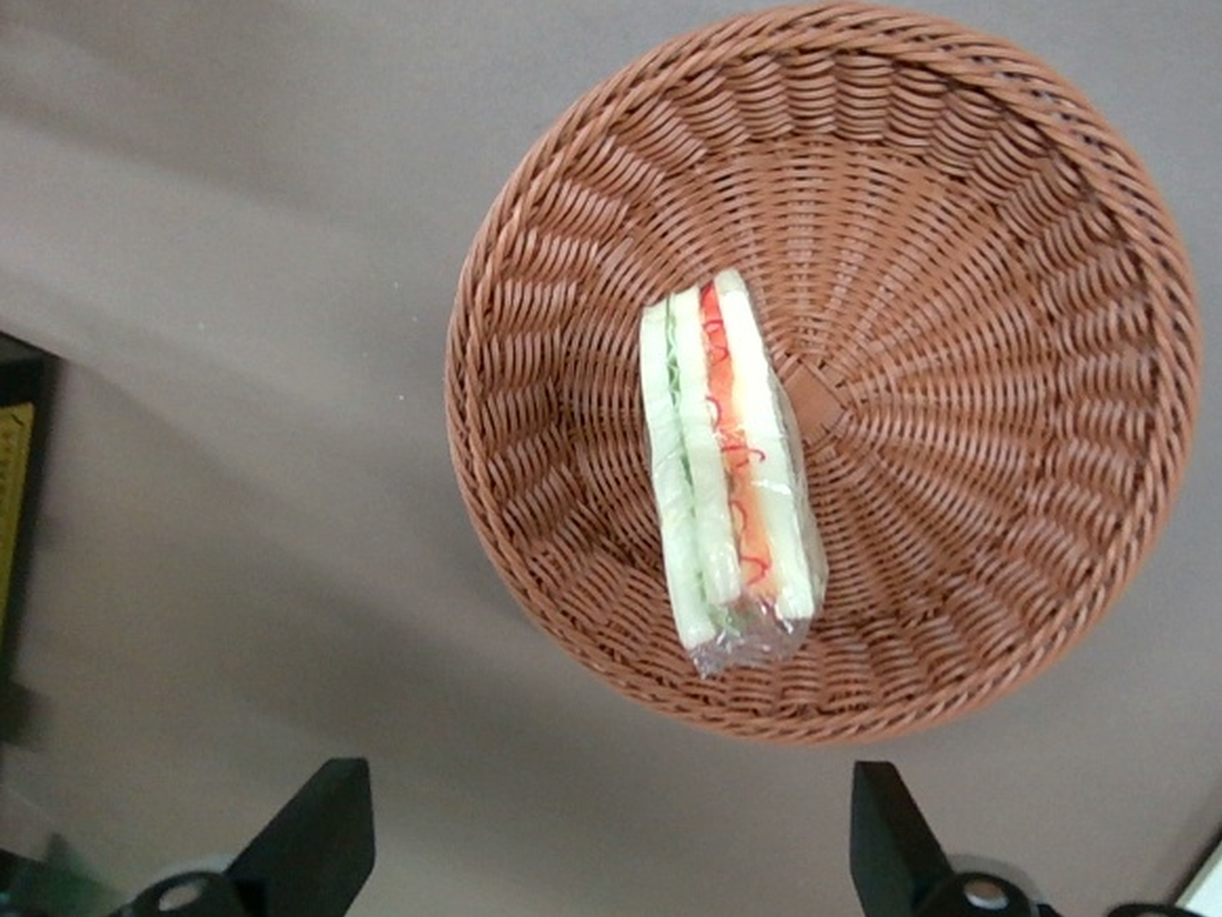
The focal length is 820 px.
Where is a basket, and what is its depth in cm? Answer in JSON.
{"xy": [1010, 268], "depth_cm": 33.6}
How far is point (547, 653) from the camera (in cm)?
42.8
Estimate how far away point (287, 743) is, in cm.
46.3
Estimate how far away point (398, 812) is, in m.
0.470
